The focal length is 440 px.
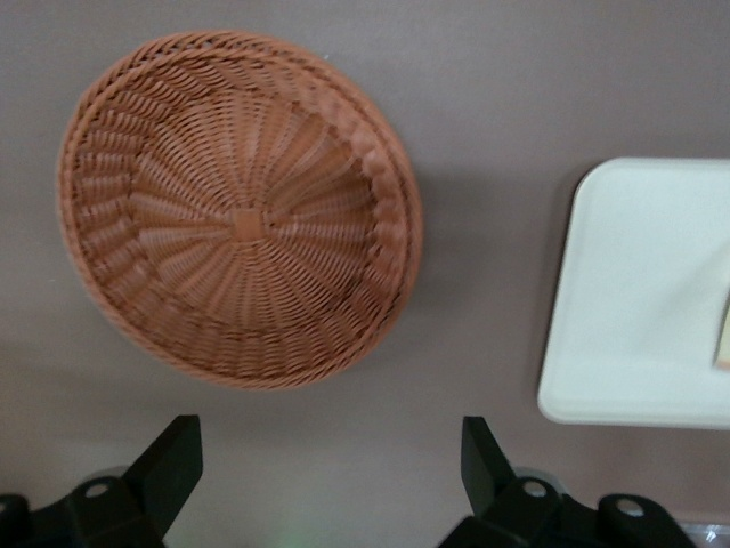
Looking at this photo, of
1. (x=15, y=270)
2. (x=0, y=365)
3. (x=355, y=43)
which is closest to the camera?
(x=355, y=43)

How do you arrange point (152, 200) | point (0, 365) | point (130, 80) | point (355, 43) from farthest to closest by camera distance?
point (0, 365) > point (152, 200) > point (355, 43) > point (130, 80)

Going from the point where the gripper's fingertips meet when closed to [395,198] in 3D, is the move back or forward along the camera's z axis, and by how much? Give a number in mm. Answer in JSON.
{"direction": "forward", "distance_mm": 178}

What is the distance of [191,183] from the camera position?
1.259 ft

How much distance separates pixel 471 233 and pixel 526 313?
9.9 centimetres

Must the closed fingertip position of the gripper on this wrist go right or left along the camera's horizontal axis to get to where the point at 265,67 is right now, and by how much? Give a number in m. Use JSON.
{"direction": "left", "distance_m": 0.061}

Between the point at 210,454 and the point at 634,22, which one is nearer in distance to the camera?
the point at 634,22

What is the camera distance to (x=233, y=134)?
365 mm

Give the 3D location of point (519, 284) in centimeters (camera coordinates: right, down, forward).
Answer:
(14.2, 0.5, 41.6)

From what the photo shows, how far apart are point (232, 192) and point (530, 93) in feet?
0.86

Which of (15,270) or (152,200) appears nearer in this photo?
(152,200)

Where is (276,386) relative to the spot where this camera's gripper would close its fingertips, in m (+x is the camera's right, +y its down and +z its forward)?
(-0.071, 0.045, 0.240)

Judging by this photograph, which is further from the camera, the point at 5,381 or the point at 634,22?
the point at 5,381

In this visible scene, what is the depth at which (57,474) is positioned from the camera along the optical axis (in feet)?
1.75

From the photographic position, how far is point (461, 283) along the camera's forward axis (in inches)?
16.43

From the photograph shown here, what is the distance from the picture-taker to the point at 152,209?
39.3 centimetres

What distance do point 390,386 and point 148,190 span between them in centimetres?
29.8

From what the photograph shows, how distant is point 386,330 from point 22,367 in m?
0.41

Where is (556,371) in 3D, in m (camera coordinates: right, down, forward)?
(0.190, 0.093, 0.447)

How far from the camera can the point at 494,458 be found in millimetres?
117

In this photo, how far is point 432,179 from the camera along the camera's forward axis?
0.38 meters

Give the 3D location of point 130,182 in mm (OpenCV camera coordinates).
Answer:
(-206, -85, 381)

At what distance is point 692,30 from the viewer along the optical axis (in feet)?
1.09

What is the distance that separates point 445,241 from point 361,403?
198mm

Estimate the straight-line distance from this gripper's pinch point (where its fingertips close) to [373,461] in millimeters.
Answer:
374

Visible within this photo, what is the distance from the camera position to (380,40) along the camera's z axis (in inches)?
13.54

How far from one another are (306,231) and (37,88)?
0.827ft
